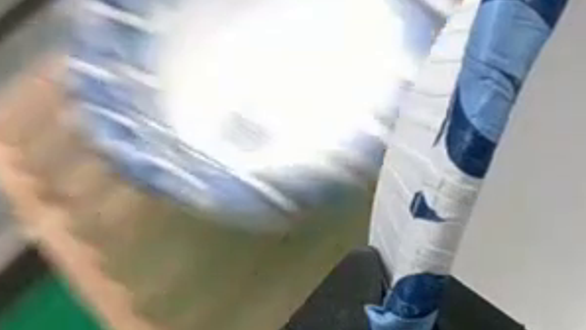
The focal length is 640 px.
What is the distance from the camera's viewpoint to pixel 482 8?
74 millimetres

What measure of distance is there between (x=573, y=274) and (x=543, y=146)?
4.1 cm

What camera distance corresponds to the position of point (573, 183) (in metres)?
0.156

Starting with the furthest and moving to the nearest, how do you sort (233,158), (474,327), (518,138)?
(233,158) → (518,138) → (474,327)

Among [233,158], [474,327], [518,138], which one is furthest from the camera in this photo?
[233,158]

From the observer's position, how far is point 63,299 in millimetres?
496

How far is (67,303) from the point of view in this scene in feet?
1.622

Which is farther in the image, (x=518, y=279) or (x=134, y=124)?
(x=134, y=124)

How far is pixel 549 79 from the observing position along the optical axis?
0.464ft

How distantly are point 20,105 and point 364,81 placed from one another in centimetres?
19.3

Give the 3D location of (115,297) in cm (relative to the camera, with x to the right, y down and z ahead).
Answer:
(-8.5, 6.4, 31.0)

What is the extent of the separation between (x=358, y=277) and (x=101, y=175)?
26.9 cm

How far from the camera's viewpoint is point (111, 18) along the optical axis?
32.1 cm

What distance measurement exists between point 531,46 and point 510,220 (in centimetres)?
8.4

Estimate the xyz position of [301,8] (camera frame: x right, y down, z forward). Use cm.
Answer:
(0.5, -8.1, 33.0)

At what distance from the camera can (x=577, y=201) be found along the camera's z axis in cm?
15.8

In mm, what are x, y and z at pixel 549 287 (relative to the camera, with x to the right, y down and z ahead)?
(67, 32, 162)

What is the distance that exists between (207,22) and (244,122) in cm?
6.8

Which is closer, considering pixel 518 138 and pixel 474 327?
pixel 474 327

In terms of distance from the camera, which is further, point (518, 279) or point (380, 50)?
point (380, 50)

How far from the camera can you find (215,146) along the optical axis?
0.993 feet

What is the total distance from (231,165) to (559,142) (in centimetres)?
17.0

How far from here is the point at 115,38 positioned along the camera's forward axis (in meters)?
0.320
